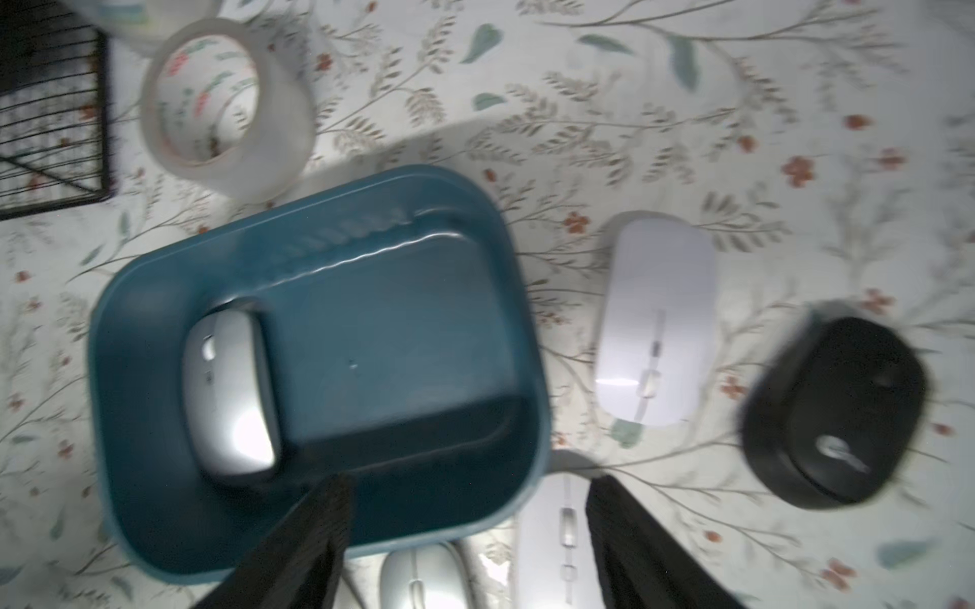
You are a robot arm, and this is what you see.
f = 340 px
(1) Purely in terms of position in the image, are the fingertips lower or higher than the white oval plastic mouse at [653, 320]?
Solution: lower
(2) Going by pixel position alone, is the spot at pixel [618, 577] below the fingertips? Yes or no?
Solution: yes
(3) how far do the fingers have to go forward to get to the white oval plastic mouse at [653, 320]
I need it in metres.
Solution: approx. 0.101 m
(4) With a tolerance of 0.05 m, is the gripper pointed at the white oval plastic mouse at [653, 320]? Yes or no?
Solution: no
